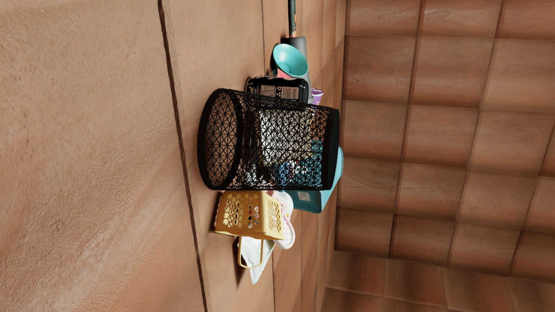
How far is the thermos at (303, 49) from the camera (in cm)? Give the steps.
Edge pixels: (300, 36), (308, 103)
Actual span parallel to the image plane ~ 21.8 cm
Span in the image = sqrt((308 - 300)**2 + (103 - 36)**2) = 67 px
Focal length ~ 400 px
Distance from the camera = focal length * actual span / span in the image = 400 * 21.8 / 67 = 130.1 cm
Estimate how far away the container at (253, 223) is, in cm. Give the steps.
Edge pixels: (249, 190), (249, 268)
Actual span parallel to the image plane ~ 17.8 cm
Span in the image = 268 - 190 = 78 px
Distance from the camera = focal length * actual span / span in the image = 400 * 17.8 / 78 = 91.3 cm
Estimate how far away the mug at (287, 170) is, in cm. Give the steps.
Edge pixels: (273, 177), (306, 168)
Actual span parallel to the image plane ~ 10.7 cm
Span in the image = sqrt((306 - 273)**2 + (177 - 168)**2) = 34 px
Distance from the camera = focal length * actual span / span in the image = 400 * 10.7 / 34 = 125.9 cm
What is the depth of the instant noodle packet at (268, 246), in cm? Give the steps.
Edge pixels: (285, 192), (252, 284)
Actual span parallel to the image plane ~ 27.4 cm
Span in the image = sqrt((285 - 252)**2 + (284 - 192)**2) = 98 px
Distance from the camera = focal length * actual span / span in the image = 400 * 27.4 / 98 = 111.8 cm
